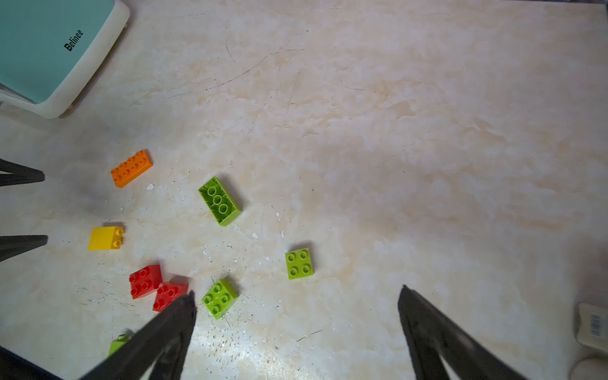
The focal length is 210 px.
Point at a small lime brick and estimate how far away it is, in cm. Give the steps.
Location: (298, 263)
Endpoints: (286, 266), (311, 261)
Apparent size = sqrt((311 - 286)^2 + (266 - 261)^2) = 25 px
True size ≈ 3.2 cm
Distance = focal length * true size / apparent size = 210 * 3.2 / 25 = 26.9 cm
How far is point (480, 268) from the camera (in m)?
0.262
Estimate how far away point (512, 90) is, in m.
0.322
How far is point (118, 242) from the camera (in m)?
0.329
